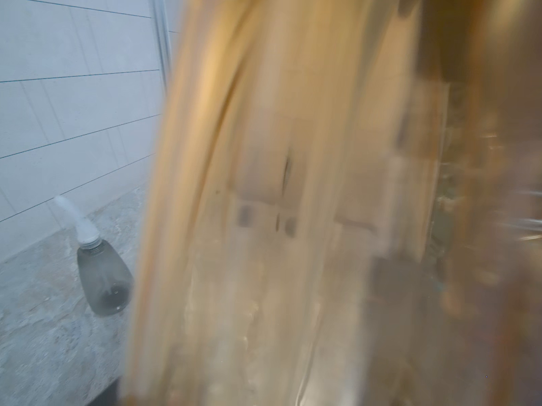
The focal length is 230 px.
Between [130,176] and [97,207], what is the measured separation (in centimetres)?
15.9

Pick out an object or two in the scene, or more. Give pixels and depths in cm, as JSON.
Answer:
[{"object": "white nozzle", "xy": [79, 222], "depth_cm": 39.2}]

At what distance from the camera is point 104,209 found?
67.1cm

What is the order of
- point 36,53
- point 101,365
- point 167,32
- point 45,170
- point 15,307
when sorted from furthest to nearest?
point 167,32 → point 45,170 → point 36,53 → point 15,307 → point 101,365

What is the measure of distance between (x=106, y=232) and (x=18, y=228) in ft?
0.607

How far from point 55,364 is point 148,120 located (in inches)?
25.83

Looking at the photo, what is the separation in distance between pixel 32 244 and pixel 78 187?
171 mm

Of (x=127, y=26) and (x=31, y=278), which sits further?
(x=127, y=26)

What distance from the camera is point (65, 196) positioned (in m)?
0.640

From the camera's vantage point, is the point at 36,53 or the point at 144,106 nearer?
the point at 36,53

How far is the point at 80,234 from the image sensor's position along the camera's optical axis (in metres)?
0.397

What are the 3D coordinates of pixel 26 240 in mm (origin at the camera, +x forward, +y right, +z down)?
(559, -573, 83)

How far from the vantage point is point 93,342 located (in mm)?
406

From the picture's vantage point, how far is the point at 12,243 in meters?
0.548

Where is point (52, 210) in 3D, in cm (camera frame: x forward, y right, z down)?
(62.1, -56.8, 1.9)

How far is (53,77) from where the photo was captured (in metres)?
0.546

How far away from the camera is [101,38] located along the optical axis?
609 mm

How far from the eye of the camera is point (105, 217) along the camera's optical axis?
2.116 ft
